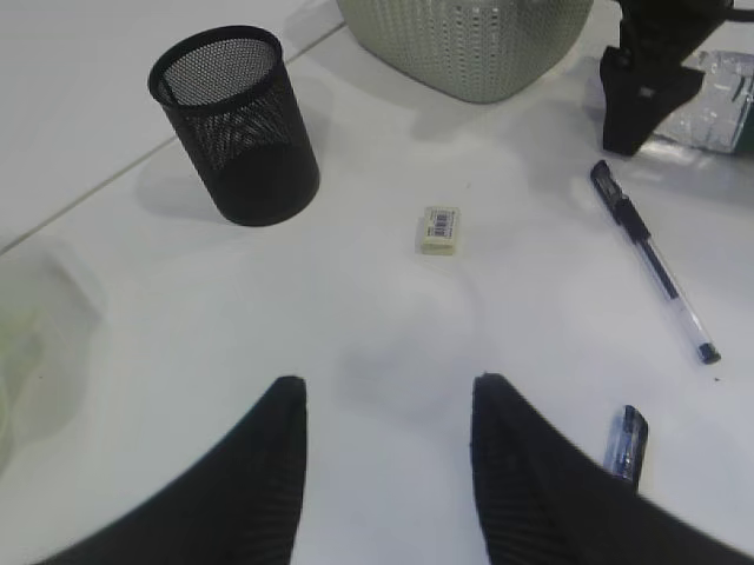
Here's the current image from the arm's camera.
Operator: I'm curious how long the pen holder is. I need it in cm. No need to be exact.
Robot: 13
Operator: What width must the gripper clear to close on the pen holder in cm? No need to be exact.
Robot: 8
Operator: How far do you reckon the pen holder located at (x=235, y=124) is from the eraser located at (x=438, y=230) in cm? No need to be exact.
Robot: 14
